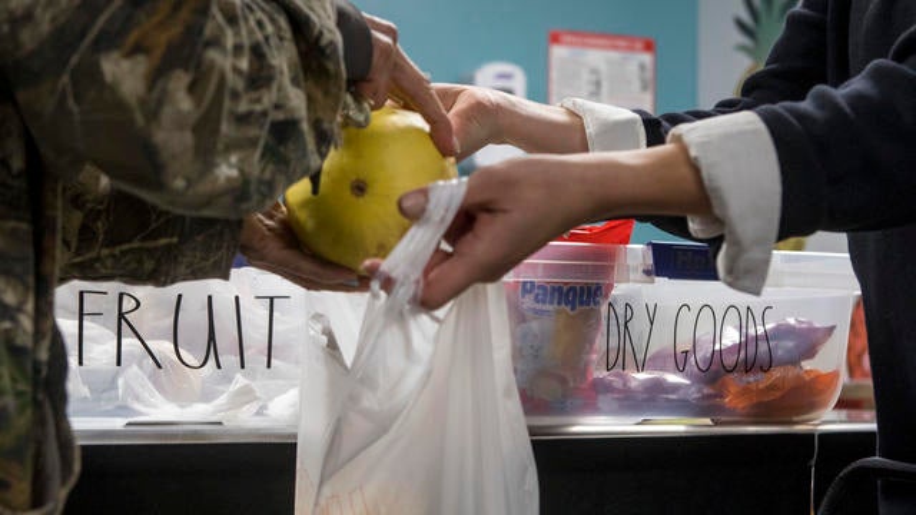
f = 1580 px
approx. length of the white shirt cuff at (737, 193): 0.15 m
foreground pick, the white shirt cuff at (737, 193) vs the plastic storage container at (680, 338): the white shirt cuff
